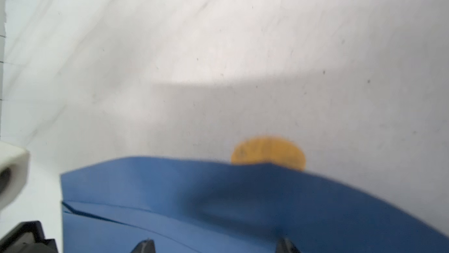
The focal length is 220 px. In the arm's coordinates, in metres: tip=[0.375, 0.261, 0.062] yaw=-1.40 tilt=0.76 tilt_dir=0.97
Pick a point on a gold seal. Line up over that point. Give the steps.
Gold seal: at (268, 154)
Spot straight below the gripper: (261, 221)
Error right in the picture ≈ 0.004 m
Error up in the picture ≈ 0.038 m
Picture right, in the arm's axes = (cos(yaw), sin(yaw)) = (cos(-1.40), sin(-1.40)) = (0.170, -0.985)
Picture up, in the arm's axes = (-sin(yaw), cos(yaw)) = (0.985, 0.170)
Move = error right × picture right + error up × picture up = 0.004 × (0.170, -0.985) + 0.038 × (0.985, 0.170) = (0.038, 0.003) m
Target = tip + move = (0.375, 0.261) + (0.038, 0.003) = (0.413, 0.264) m
Length of the move = √(0.038² + 0.003²) = 0.038 m
Lined up to begin with (within 0.02 m)? 0.038 ≥ 0.02, so no
